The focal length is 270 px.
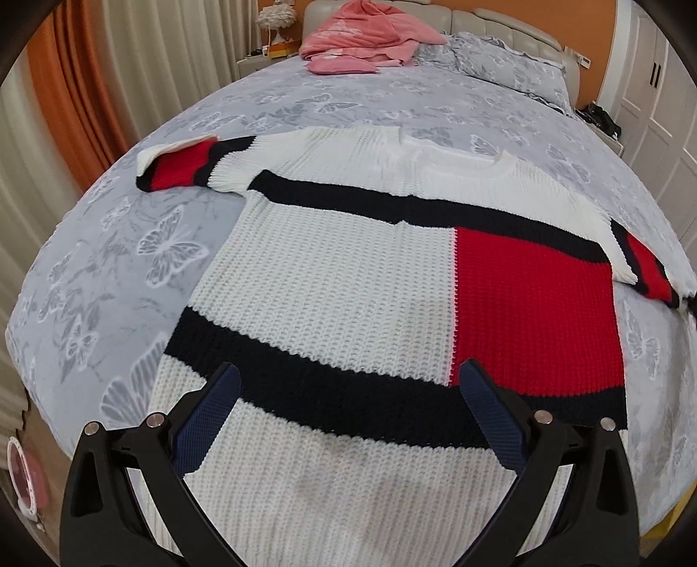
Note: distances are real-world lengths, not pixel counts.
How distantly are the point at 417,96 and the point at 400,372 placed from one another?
69.3 centimetres

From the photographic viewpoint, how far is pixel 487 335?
192 millimetres

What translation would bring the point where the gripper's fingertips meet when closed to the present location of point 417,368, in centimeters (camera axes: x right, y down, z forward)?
(5.0, 2.5, 5.0)

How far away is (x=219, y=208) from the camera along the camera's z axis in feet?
0.941

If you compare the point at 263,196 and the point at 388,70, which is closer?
the point at 263,196

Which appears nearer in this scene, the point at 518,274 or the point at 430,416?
the point at 430,416

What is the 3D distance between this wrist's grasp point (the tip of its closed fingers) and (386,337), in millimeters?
70

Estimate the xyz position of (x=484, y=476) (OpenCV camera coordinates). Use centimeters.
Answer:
(9.8, 13.7, 13.6)

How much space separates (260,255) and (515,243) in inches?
10.38

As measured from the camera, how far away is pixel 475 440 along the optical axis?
148 millimetres

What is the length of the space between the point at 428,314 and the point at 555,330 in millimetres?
130

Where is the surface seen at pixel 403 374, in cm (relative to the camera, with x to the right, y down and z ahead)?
(3.9, 6.4, 17.8)

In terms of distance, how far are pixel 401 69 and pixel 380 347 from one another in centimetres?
112.2

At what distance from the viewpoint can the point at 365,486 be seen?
5.47 inches

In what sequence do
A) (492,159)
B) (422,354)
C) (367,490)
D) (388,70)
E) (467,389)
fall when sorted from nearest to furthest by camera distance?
(467,389), (367,490), (422,354), (492,159), (388,70)

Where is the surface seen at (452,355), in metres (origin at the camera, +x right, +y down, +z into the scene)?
(0.078, 0.053, 0.184)

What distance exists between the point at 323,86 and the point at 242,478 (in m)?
0.833

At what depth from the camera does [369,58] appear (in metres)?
0.853

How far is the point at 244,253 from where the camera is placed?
9.36 inches

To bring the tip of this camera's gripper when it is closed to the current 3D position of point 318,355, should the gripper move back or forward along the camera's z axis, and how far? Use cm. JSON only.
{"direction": "forward", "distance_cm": 5.7}

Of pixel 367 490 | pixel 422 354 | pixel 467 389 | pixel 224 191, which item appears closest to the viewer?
pixel 467 389

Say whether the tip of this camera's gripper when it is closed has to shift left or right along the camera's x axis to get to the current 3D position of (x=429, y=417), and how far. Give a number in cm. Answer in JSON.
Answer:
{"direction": "right", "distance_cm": 5.6}

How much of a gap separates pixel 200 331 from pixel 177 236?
0.142 meters

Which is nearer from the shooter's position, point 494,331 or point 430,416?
point 430,416

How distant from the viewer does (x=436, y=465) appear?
0.476ft

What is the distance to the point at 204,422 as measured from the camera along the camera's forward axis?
0.075 metres

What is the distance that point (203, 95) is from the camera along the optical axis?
1188mm
